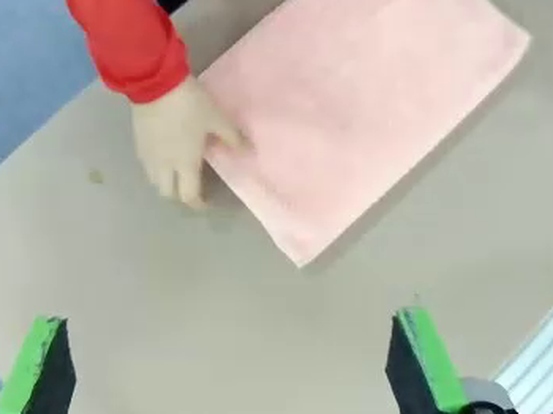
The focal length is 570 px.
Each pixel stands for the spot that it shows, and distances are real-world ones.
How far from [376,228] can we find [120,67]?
13.39 inches

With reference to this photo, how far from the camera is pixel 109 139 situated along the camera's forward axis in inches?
26.84

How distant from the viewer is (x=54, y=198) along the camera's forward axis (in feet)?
2.201

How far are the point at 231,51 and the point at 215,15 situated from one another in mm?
59

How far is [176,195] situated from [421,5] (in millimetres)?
401

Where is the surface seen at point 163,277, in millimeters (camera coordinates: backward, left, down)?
(-657, 131, 83)

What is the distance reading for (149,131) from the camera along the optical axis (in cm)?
58.6

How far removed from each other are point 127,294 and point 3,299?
0.162 m

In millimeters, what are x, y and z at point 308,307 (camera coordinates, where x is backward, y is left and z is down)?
(-651, -38, 115)

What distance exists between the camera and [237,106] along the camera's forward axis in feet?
2.236

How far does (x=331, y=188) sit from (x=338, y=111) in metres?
0.096

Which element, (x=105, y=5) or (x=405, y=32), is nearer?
(x=105, y=5)

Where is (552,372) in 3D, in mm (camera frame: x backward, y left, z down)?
(-773, -416, 251)

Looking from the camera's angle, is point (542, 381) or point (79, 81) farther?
point (79, 81)

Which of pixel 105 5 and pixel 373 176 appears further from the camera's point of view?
pixel 373 176

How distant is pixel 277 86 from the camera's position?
687 mm

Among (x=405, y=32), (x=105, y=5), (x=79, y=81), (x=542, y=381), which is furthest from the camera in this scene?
(x=79, y=81)

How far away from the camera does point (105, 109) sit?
0.688m

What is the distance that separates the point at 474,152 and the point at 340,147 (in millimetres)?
169

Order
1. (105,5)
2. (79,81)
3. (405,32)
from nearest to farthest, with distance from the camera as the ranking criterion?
1. (105,5)
2. (405,32)
3. (79,81)

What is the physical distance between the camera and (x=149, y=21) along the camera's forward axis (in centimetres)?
51.5

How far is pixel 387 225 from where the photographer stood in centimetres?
66.4

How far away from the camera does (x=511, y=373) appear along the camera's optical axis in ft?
2.536
